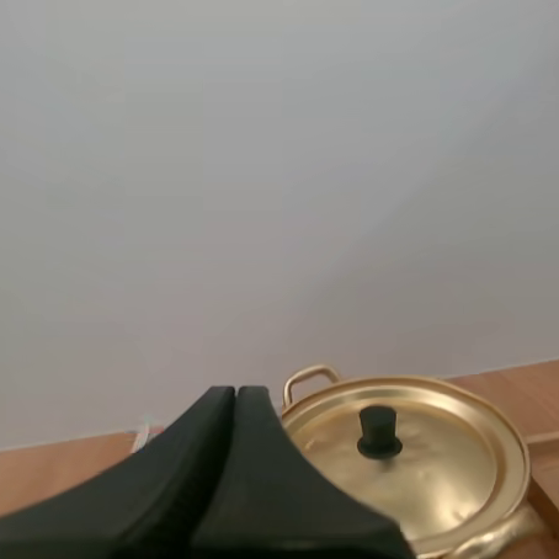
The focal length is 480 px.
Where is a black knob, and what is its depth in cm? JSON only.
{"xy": [378, 443], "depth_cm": 29.0}
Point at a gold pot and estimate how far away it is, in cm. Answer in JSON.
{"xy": [447, 473], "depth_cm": 27.4}
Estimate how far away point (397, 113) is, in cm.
43.0
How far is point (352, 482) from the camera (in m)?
0.280
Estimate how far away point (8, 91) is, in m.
0.403
